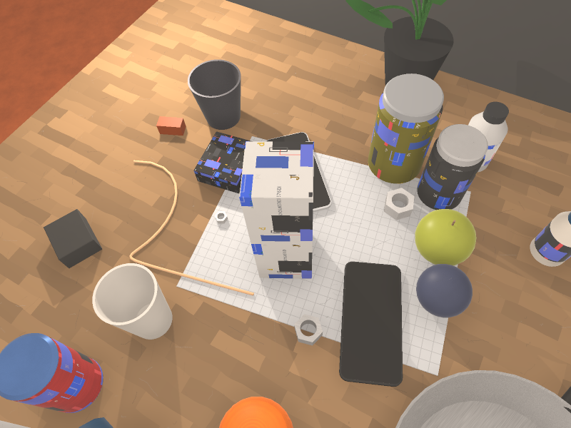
**What depth does the camera see the block at <171, 125> at (inches)? Number only.**
28.6

**camera to the cup at <131, 300> distance pls
Answer in inches. Number only.**
22.2

**Find the depth of the spot at <375, 327>. Answer in inches. Number only.**
22.0

**please estimate depth for the spot at <109, 293>
Answer in inches. Number only.**
20.5

**How far is the spot at <397, 210> from me, looking through this camera (inches)? Number only.**
24.7

**how far away is the cup at <131, 300> from the spot at <375, 327>
Answer in inches. Number only.**
12.4

**Between the spot at <440, 424> and the spot at <546, 256>, what's closest to the camera?**
spot at <440, 424>

